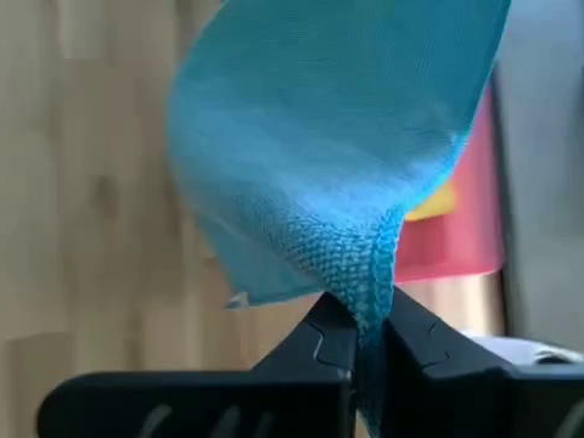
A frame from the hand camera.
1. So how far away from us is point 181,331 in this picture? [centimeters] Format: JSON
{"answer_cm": 34.3}
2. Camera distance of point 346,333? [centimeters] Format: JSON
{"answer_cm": 6.9}
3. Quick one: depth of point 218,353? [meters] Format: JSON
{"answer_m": 0.355}
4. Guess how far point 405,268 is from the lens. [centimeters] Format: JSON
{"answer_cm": 46.6}
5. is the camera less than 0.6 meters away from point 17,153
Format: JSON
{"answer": true}
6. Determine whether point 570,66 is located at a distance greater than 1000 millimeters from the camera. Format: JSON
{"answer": true}
